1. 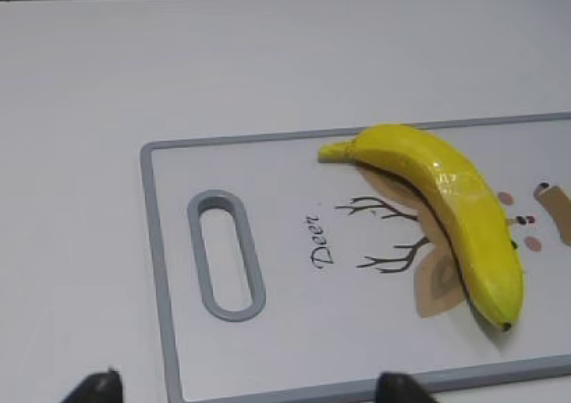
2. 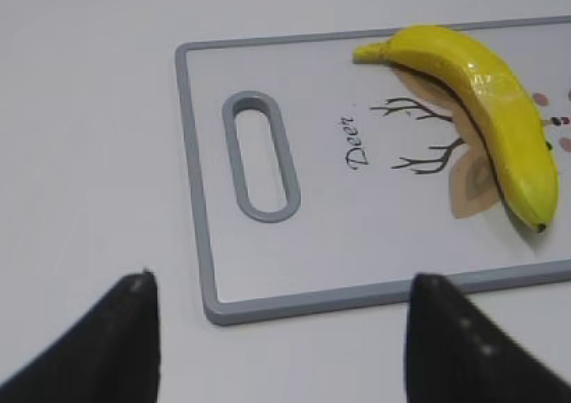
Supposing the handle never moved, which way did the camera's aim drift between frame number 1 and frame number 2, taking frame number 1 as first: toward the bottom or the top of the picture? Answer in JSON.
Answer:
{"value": "the bottom"}
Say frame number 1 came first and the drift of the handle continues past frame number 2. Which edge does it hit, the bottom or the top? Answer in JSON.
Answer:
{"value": "the top"}
